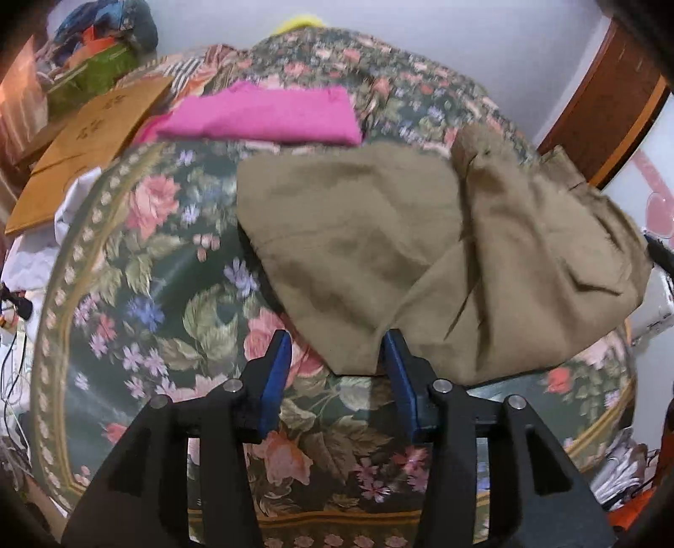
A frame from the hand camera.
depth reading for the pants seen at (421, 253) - 5 inches
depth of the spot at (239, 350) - 6 inches
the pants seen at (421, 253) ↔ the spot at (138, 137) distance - 23 inches
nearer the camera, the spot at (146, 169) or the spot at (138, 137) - The spot at (146, 169)
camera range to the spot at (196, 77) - 22 inches
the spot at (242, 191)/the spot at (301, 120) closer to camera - The spot at (242, 191)
